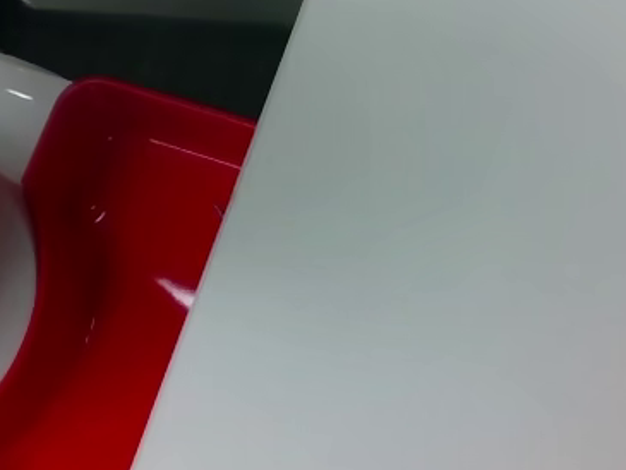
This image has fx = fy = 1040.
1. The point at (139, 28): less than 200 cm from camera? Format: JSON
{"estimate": true}
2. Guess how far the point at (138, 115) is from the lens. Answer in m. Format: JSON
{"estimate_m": 0.731}
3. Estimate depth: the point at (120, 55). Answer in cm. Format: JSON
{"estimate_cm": 104.5}
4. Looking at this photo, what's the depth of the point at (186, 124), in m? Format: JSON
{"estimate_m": 0.719}
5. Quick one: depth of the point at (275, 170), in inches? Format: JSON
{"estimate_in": 8.8}
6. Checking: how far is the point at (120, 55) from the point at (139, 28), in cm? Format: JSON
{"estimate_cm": 3.5}
